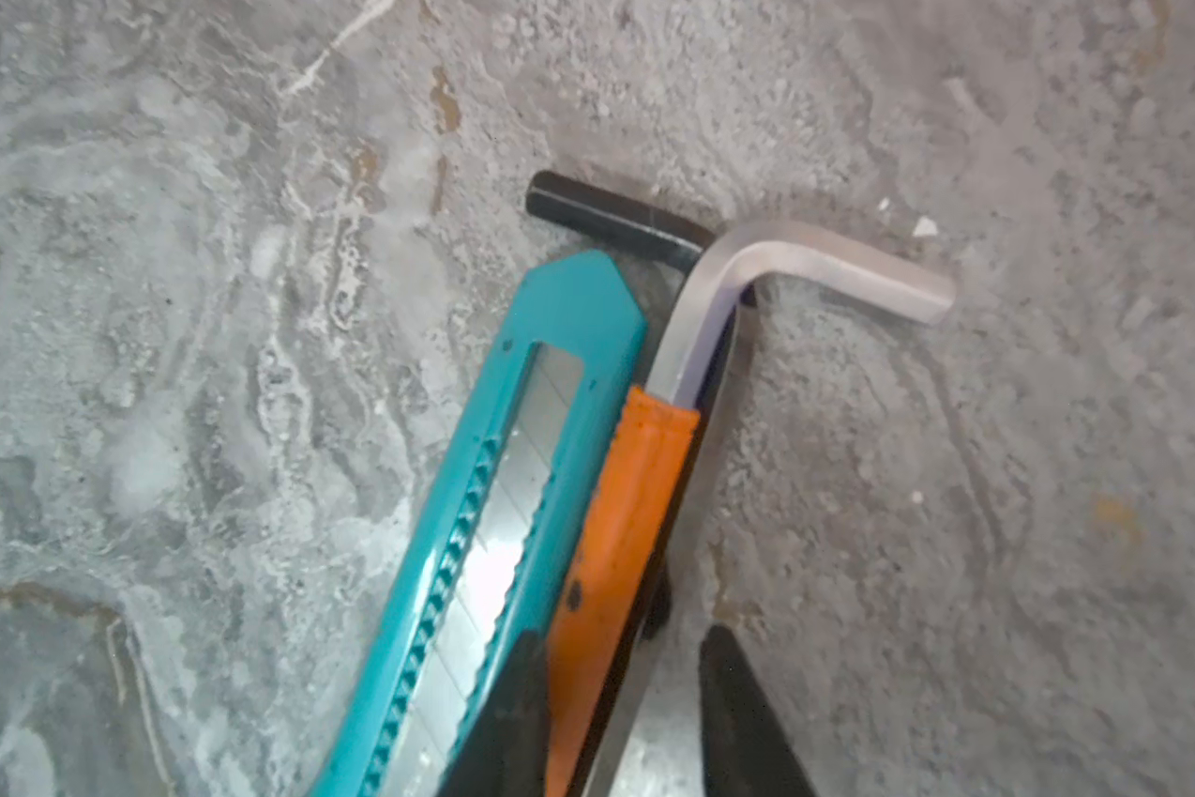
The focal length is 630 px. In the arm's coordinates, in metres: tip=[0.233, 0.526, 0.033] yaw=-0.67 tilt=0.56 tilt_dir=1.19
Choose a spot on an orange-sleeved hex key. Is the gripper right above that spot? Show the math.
Orange-sleeved hex key: pixel (619, 515)
Spot straight below the gripper: (613, 660)
Gap right in the image ≈ 0.001 m
Gap up in the image ≈ 0.020 m
Image right, in the arm's axes = (cos(yaw), sin(yaw)) = (cos(-0.67), sin(-0.67)) = (0.784, -0.621)
Image up, in the arm's axes = (-sin(yaw), cos(yaw)) = (0.621, 0.784)
Move = gap right × image right + gap up × image up = 0.001 × (0.784, -0.621) + 0.020 × (0.621, 0.784) = (0.013, 0.015) m
New position = tip + move = (0.233, 0.526) + (0.013, 0.015) = (0.246, 0.541) m
Length of the move = √(0.013² + 0.015²) = 0.01985 m
Lined up (within 0.02 m)? 0.01985 < 0.02, so yes
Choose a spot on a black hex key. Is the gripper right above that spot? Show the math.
Black hex key: pixel (610, 212)
Spot straight below the gripper: (613, 660)
Gap right in the image ≈ -0.002 m
Gap up in the image ≈ 0.066 m
Image right, in the arm's axes = (cos(yaw), sin(yaw)) = (cos(-0.67), sin(-0.67)) = (0.784, -0.621)
Image up, in the arm's axes = (-sin(yaw), cos(yaw)) = (0.621, 0.784)
Move = gap right × image right + gap up × image up = -0.002 × (0.784, -0.621) + 0.066 × (0.621, 0.784) = (0.039, 0.053) m
New position = tip + move = (0.233, 0.526) + (0.039, 0.053) = (0.272, 0.579) m
Length of the move = √(0.039² + 0.053²) = 0.066 m
Lined up (within 0.02 m)? 0.066 ≥ 0.02, so no
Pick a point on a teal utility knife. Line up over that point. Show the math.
Teal utility knife: pixel (483, 534)
Spot straight below the gripper: (613, 660)
Gap right in the image ≈ -0.025 m
Gap up in the image ≈ 0.015 m
Image right, in the arm's axes = (cos(yaw), sin(yaw)) = (cos(-0.67), sin(-0.67)) = (0.784, -0.621)
Image up, in the arm's axes = (-sin(yaw), cos(yaw)) = (0.621, 0.784)
Move = gap right × image right + gap up × image up = -0.025 × (0.784, -0.621) + 0.015 × (0.621, 0.784) = (-0.010, 0.027) m
New position = tip + move = (0.233, 0.526) + (-0.010, 0.027) = (0.223, 0.553) m
Length of the move = √((-0.010)² + 0.027²) = 0.029 m
Lined up before the move (within 0.02 m)? 0.029 ≥ 0.02, so no
